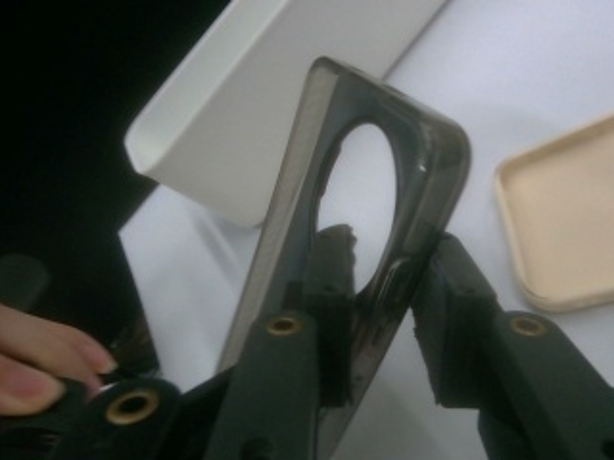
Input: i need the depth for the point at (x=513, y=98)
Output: 23 centimetres
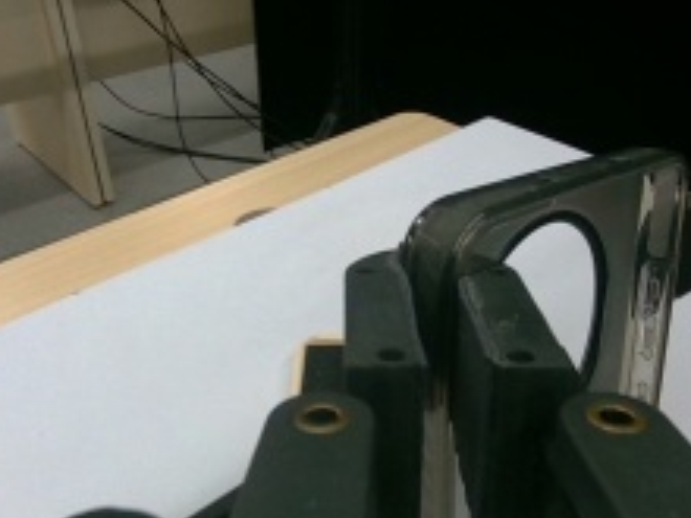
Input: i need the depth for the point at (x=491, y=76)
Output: 131 centimetres
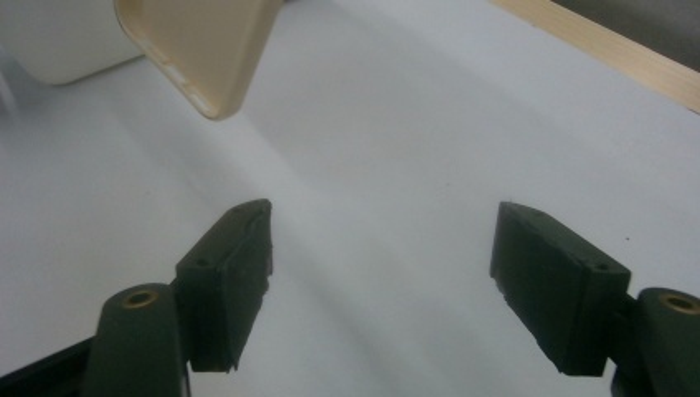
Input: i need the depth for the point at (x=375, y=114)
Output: 27 centimetres
